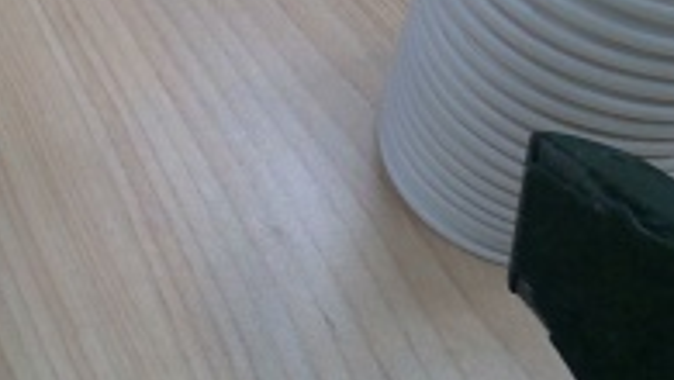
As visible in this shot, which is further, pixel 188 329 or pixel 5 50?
pixel 5 50

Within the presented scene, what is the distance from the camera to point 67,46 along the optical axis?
0.675 ft

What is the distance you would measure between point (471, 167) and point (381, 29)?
0.072 m

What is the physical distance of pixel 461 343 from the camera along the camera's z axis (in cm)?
17.9

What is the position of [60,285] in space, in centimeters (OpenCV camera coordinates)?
(-6.6, 2.3, 17.3)

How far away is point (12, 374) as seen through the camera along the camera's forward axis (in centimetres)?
16.3

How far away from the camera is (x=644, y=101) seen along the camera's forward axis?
5.09 inches

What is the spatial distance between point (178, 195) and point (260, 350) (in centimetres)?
4.4

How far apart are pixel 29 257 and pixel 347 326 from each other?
0.256ft

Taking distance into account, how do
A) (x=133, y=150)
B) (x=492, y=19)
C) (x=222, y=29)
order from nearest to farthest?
(x=492, y=19) < (x=133, y=150) < (x=222, y=29)

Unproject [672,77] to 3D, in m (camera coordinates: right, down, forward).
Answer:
(0.049, -0.017, 0.123)

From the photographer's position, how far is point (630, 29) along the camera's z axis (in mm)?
116

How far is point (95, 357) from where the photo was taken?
0.548ft

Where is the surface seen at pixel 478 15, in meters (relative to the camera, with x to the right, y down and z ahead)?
(0.023, -0.030, 0.132)

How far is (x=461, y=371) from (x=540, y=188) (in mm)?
89

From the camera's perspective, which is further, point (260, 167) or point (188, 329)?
point (260, 167)

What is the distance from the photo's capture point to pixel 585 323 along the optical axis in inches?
3.60

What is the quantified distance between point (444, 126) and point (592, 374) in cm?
7.7

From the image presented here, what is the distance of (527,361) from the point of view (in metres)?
0.179

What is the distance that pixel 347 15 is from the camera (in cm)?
22.0

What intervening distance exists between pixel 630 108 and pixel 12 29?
0.164 m

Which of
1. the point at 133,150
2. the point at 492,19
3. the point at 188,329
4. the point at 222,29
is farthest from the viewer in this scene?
the point at 222,29

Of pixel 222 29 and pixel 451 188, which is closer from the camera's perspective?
pixel 451 188
